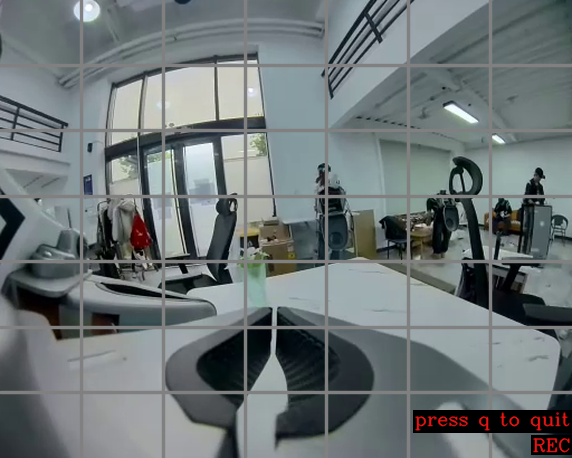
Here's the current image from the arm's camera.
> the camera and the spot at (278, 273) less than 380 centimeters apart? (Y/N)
Y
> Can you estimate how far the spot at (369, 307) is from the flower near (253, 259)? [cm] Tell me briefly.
Estimated: 32 centimeters.
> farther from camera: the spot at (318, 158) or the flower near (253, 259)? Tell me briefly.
The spot at (318, 158) is more distant.
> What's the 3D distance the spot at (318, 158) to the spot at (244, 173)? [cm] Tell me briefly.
About 140 centimeters apart.
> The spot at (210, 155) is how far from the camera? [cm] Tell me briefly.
280 centimeters, roughly.
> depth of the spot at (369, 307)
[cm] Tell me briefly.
Roughly 36 centimeters.
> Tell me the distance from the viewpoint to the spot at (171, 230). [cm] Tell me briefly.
283 centimeters or so.
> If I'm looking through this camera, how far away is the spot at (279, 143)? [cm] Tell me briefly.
Somewhere near 276 centimeters.
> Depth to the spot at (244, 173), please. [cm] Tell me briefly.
The spot at (244, 173) sits about 298 centimeters away.
